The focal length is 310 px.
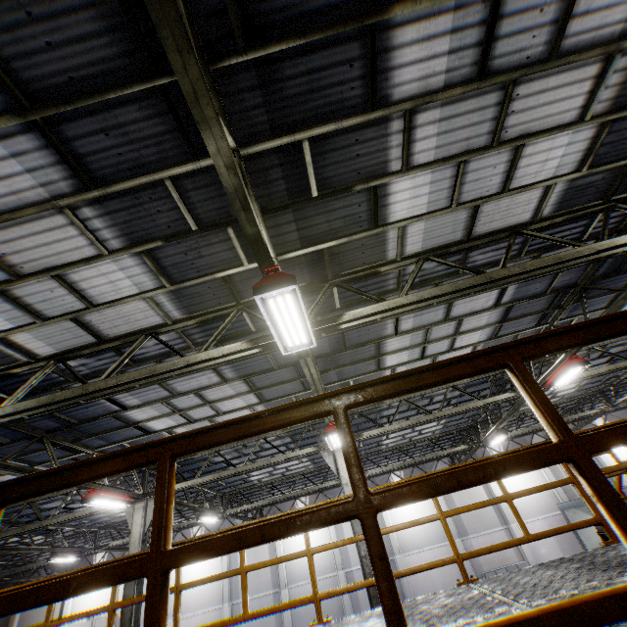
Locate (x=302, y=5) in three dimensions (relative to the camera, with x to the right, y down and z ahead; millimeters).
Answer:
(-115, -3142, 3197)

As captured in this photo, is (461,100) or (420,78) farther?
(461,100)

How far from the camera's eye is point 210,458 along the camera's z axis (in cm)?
1218

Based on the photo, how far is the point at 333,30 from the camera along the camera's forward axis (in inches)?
132

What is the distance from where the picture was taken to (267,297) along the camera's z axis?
4191 mm

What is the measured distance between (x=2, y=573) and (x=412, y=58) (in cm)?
2955

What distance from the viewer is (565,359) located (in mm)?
9758

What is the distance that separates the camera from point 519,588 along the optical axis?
3.13 metres

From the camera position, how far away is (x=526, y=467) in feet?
4.66

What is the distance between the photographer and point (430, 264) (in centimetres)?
668

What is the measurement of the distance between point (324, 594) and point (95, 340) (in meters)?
5.97

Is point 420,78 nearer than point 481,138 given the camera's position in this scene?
Yes

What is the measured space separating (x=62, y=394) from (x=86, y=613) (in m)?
3.38

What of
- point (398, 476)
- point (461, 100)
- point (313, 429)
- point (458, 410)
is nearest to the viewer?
point (461, 100)

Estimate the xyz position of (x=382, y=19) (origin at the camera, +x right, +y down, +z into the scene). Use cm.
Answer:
(74, -315, 336)

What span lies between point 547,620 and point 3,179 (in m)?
6.02

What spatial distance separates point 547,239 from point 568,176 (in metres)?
1.10

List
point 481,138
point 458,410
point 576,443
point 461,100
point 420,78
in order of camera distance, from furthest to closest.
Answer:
point 458,410 > point 481,138 > point 461,100 > point 420,78 > point 576,443

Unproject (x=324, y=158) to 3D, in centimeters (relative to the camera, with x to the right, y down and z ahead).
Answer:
(16, -221, 445)

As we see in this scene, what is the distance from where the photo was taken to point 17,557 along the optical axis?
20.0 meters

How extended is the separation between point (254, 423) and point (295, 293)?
2.76m

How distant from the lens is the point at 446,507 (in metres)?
22.2

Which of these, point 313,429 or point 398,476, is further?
point 398,476
